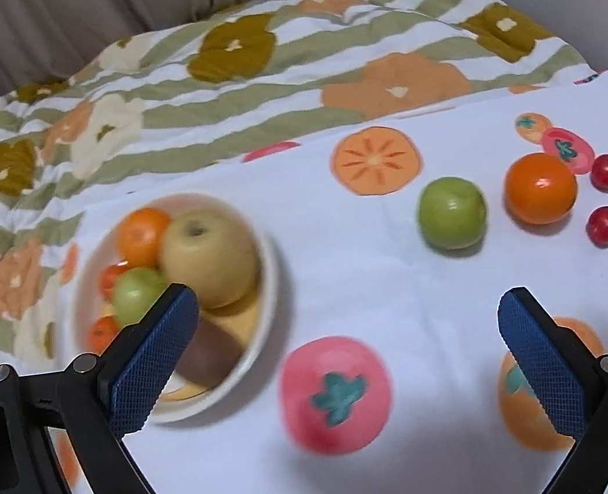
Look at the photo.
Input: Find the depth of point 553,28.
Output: 74.8 centimetres.
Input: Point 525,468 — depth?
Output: 16.3 centimetres.
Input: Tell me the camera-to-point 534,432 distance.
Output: 17.3 centimetres.
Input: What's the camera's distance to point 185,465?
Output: 21.8 centimetres.
